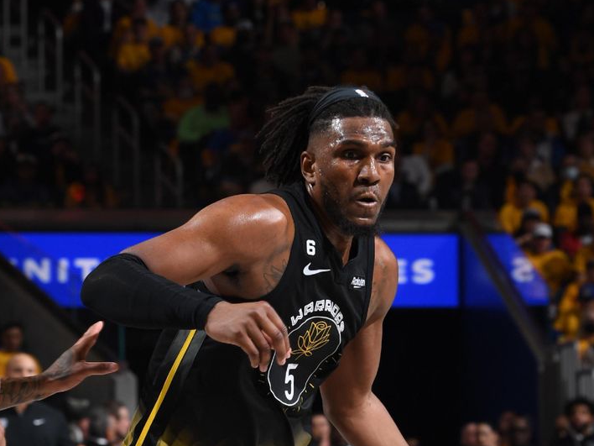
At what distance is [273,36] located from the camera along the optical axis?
48.6ft

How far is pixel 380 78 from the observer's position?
14.5 meters

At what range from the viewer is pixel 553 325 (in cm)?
1210

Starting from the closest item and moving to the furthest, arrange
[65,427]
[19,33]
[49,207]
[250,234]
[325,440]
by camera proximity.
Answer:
[250,234] → [65,427] → [325,440] → [49,207] → [19,33]

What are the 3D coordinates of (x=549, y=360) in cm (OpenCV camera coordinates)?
(227, 123, 1203)

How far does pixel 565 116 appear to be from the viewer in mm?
14200

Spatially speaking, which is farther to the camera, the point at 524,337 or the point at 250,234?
the point at 524,337

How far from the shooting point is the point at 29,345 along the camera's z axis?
10.8 meters

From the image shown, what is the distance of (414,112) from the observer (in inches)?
548

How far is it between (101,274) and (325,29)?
11.7m

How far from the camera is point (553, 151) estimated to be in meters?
13.9

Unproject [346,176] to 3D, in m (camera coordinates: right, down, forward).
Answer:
(0.14, -0.13, 3.78)

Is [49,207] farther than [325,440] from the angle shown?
Yes

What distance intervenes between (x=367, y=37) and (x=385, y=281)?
36.5 feet

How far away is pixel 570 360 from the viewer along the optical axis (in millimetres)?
11785

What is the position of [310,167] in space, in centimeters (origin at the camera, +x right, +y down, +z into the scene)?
(4, -16, 393)

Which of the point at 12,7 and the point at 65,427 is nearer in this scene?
the point at 65,427

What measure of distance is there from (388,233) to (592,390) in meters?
2.33

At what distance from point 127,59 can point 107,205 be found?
2292mm

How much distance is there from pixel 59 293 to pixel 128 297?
26.2 feet

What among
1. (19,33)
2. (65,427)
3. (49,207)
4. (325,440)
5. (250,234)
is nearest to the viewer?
(250,234)

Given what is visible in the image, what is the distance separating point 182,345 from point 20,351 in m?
6.71

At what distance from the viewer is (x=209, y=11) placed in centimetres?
1496
